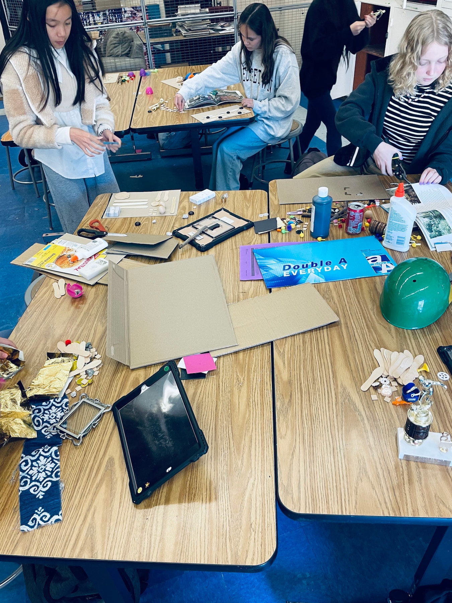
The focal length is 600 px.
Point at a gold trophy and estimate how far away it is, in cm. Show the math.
Location: (421, 414)
Endpoints: (411, 445), (431, 380)
Apparent span = √((431 − 411)² + (445 − 380)²) = 68 px
Real span ≈ 12.9 cm
Depth = focal length × real span / apparent span = 600 × 12.9 / 68 = 113.8 cm
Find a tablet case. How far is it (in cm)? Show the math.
Location: (191, 418)
Endpoints: (146, 497), (167, 362)
Apparent span = √((167 − 146)² + (497 − 362)²) = 137 px
Real span ≈ 27.2 cm
Depth = focal length × real span / apparent span = 600 × 27.2 / 137 = 119.1 cm
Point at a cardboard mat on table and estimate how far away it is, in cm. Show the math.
Location: (277, 316)
Endpoints: (210, 350), (326, 302)
Apparent span = √((326 − 210)² + (350 − 302)²) = 126 px
Real span ≈ 30.9 cm
Depth = focal length × real span / apparent span = 600 × 30.9 / 126 = 147.1 cm
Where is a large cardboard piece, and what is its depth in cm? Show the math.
Location: (165, 312)
Endpoints: (106, 322), (225, 299)
Apparent span = √((225 − 106)² + (322 − 299)²) = 121 px
Real span ≈ 29.8 cm
Depth = focal length × real span / apparent span = 600 × 29.8 / 121 = 147.8 cm
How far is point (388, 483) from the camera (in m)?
1.147
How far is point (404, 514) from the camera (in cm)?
110.3
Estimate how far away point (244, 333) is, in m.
1.448
